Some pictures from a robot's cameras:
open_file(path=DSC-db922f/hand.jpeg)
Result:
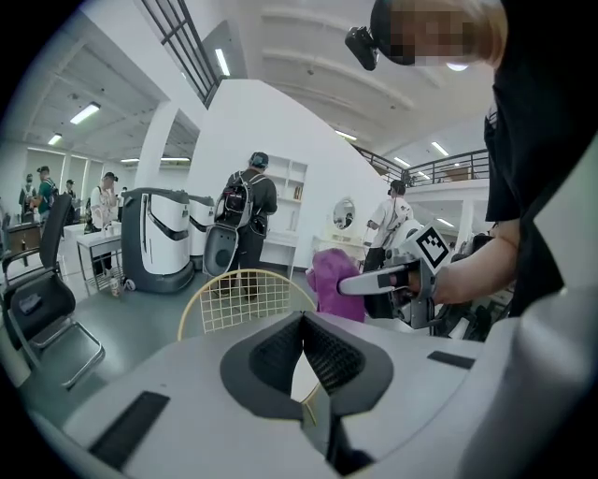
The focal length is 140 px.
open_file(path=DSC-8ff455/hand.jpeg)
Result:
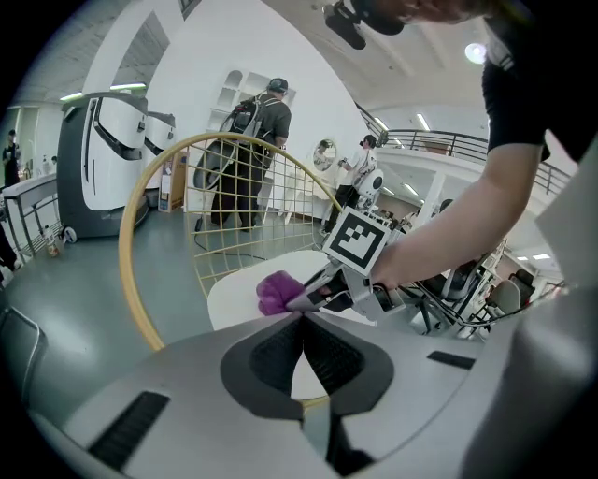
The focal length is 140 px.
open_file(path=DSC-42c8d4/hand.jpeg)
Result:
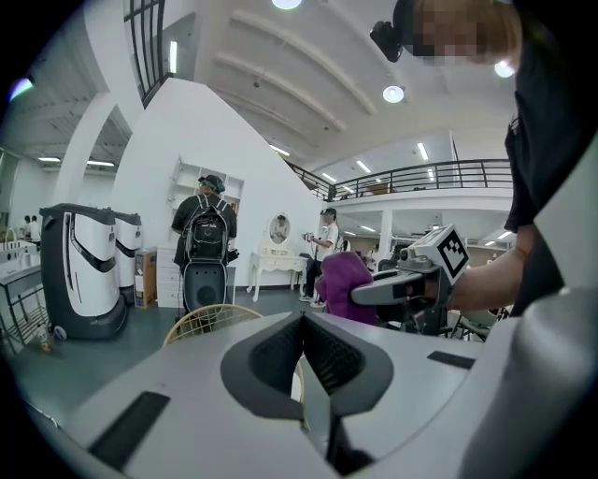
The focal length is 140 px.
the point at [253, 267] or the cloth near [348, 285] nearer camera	The cloth near [348, 285].
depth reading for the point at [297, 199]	2.93 m.
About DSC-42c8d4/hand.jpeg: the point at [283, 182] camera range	2.68 m.
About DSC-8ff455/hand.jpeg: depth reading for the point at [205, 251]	0.96 m.
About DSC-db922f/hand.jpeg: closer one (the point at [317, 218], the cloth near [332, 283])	The cloth near [332, 283].
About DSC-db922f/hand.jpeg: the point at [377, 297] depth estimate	0.22 m.
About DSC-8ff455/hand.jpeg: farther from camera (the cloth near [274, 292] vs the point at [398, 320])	The point at [398, 320].
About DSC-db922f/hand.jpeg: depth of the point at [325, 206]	2.45 m.
